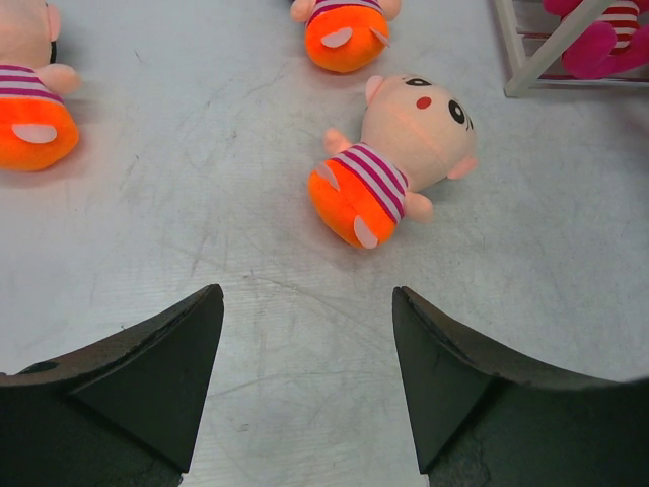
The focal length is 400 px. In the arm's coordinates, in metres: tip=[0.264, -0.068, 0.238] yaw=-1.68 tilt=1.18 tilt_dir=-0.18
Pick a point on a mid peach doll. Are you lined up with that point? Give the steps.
Mid peach doll: pixel (418, 134)
Spot straight below the gripper: (280, 336)
Gap right in the image ≈ 0.102 m
Gap up in the image ≈ 0.158 m
Image right, in the arm's axes = (cos(yaw), sin(yaw)) = (cos(-1.68), sin(-1.68)) = (-0.109, -0.994)
Image up, in the arm's axes = (-sin(yaw), cos(yaw)) = (0.994, -0.109)
Move = gap right × image right + gap up × image up = 0.102 × (-0.109, -0.994) + 0.158 × (0.994, -0.109) = (0.146, -0.119) m
Target = tip + move = (0.264, -0.068) + (0.146, -0.119) = (0.410, -0.187) m
Distance to move = √(0.146² + (-0.119)²) = 0.188 m
Lined up (within 0.02 m)? 0.188 ≥ 0.02, so no
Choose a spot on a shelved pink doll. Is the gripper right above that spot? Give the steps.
Shelved pink doll: pixel (611, 48)
Spot straight below the gripper: (280, 336)
Gap right in the image ≈ 0.316 m
Gap up in the image ≈ 0.281 m
Image right, in the arm's axes = (cos(yaw), sin(yaw)) = (cos(-1.68), sin(-1.68)) = (-0.109, -0.994)
Image up, in the arm's axes = (-sin(yaw), cos(yaw)) = (0.994, -0.109)
Move = gap right × image right + gap up × image up = 0.316 × (-0.109, -0.994) + 0.281 × (0.994, -0.109) = (0.245, -0.345) m
Target = tip + move = (0.264, -0.068) + (0.245, -0.345) = (0.509, -0.413) m
Distance to move = √(0.245² + (-0.345)²) = 0.423 m
Lined up (within 0.02 m)? 0.423 ≥ 0.02, so no
